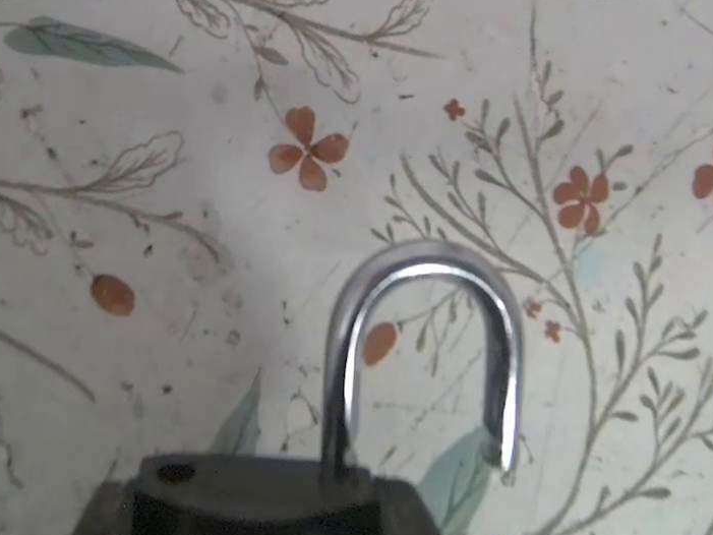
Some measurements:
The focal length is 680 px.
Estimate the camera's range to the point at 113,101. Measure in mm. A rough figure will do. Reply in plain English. The point at 113,101 appears at a camera distance of 111 mm.
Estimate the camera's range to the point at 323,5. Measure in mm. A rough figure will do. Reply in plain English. The point at 323,5 appears at a camera distance of 122 mm.
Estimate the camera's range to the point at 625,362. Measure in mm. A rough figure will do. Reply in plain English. The point at 625,362 appears at a camera distance of 154 mm.
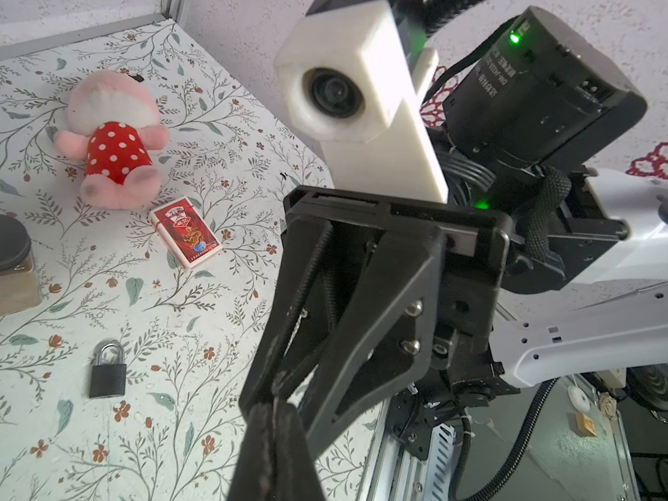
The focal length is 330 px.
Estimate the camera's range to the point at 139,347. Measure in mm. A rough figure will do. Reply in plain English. The point at 139,347 appears at a camera distance of 334 mm.
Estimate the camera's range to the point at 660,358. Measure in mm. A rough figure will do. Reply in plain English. The point at 660,358 appears at a camera distance of 368 mm.
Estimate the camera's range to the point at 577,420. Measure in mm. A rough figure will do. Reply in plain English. The point at 577,420 appears at a camera distance of 782 mm.
